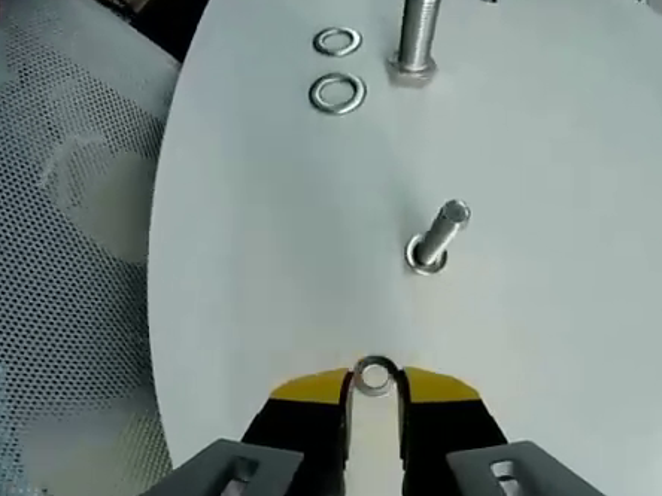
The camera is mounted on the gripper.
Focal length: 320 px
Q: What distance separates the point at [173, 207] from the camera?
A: 17.4 centimeters.
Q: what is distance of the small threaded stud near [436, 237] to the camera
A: 11.0 centimeters.
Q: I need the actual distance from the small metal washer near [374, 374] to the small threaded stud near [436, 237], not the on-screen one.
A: 6.1 centimeters.
